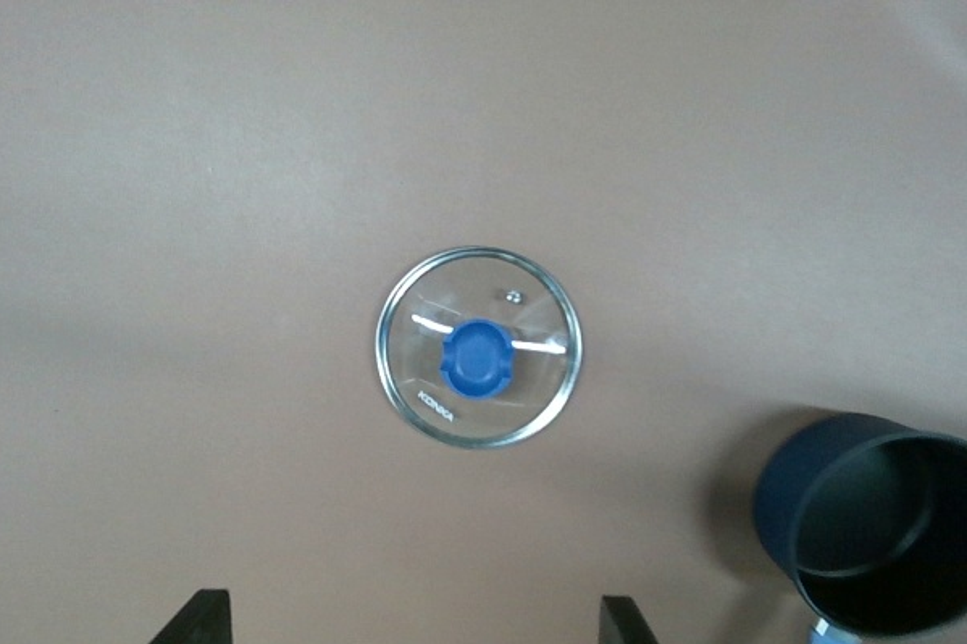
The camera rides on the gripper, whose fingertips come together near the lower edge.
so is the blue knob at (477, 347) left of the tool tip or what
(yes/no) no
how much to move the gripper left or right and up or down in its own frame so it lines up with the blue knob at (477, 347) 2.6 cm right, 7.0 cm up
